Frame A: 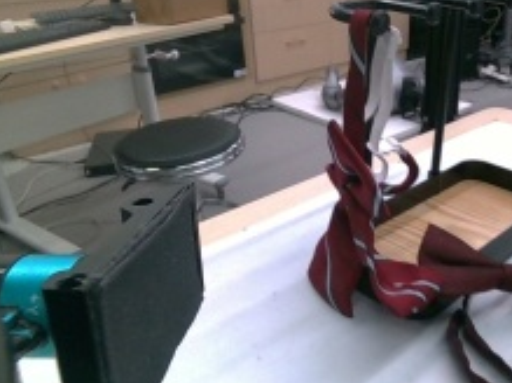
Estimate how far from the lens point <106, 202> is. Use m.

Approximately 1.97 m

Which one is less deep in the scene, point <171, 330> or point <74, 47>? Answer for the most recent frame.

Point <171, 330>

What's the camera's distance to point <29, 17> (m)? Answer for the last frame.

Approximately 2.24 m

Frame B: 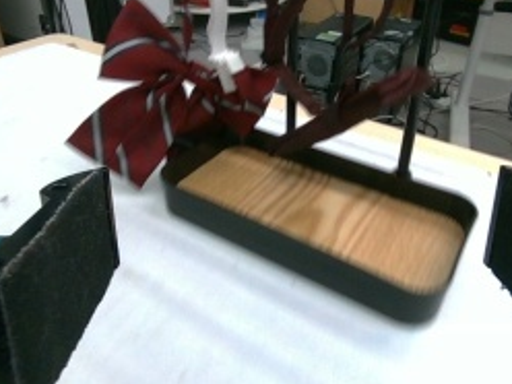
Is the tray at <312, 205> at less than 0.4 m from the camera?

Yes

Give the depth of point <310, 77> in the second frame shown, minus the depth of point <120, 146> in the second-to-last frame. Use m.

0.29 m

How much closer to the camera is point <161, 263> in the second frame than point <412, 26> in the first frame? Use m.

3.23 m

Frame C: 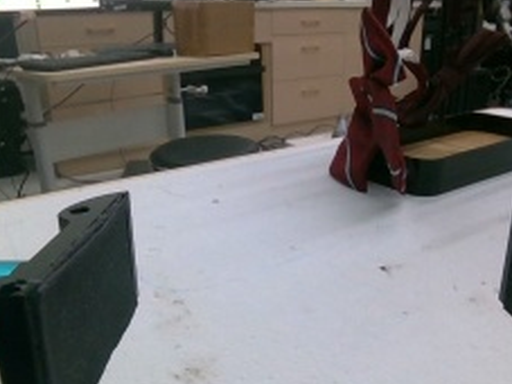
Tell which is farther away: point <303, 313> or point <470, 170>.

Point <470, 170>

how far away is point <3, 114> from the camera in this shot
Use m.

Approximately 2.45 m

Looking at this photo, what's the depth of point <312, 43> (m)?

Approximately 3.05 m

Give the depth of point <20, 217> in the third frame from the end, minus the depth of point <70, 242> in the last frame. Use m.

1.69 m

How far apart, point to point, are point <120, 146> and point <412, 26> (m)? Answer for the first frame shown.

Approximately 2.86 m

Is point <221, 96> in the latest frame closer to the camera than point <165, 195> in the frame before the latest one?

No

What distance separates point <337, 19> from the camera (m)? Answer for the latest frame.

Approximately 3.09 m

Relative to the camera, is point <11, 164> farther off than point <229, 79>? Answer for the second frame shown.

Yes

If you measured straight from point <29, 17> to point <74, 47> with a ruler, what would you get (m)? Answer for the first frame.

Approximately 1.09 m

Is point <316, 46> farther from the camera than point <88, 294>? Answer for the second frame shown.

Yes

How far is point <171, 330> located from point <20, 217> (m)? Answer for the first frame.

Approximately 1.83 m

